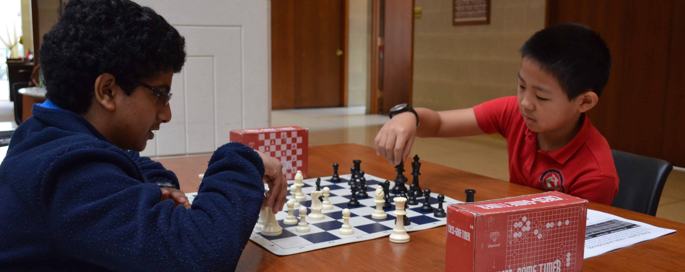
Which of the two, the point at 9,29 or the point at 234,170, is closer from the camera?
the point at 234,170

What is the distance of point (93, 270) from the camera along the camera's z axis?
86 cm

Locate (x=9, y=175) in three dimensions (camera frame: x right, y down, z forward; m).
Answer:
(-0.48, 0.06, 0.79)

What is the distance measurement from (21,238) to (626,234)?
109 cm

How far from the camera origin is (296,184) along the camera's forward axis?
4.66 ft

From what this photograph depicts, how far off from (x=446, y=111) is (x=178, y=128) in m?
1.44

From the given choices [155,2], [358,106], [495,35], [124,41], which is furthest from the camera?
[358,106]

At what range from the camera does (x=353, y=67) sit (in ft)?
28.2

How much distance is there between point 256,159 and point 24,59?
29.1ft

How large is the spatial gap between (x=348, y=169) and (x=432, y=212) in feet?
1.70

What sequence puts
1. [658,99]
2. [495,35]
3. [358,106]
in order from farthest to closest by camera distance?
[358,106] → [495,35] → [658,99]

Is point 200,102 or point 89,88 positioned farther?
point 200,102

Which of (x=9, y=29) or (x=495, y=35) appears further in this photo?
(x=9, y=29)

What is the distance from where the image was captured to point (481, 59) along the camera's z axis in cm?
617

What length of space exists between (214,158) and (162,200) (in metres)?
0.14

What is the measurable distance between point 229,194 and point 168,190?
1.14 ft

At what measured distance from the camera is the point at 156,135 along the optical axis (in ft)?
8.83

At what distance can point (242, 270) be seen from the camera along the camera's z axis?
923mm

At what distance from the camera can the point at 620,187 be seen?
1596 mm

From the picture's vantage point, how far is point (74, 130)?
875 mm

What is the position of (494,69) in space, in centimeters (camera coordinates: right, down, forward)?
(165, -72, 599)

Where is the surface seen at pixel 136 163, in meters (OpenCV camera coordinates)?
(-0.35, 0.05, 0.94)

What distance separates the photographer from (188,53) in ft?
8.76
